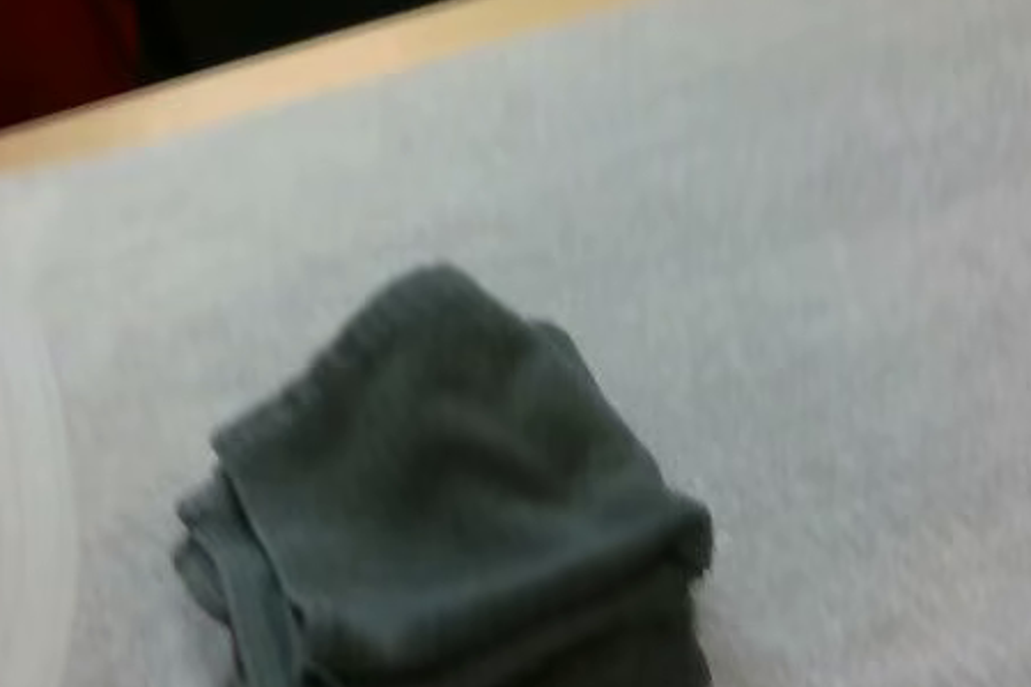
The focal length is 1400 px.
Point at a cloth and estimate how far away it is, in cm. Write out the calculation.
Location: (446, 559)
Edge pixels: (227, 624), (641, 447)
Size in pixels = √((641 - 227)² + (624 - 447)²) = 450 px
Physical size ≈ 14.4 cm
Depth = focal length × physical size / size in pixels = 1400 × 14.4 / 450 = 44.8 cm
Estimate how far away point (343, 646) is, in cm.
41.9
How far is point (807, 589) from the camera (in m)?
0.489
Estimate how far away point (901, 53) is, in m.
0.697
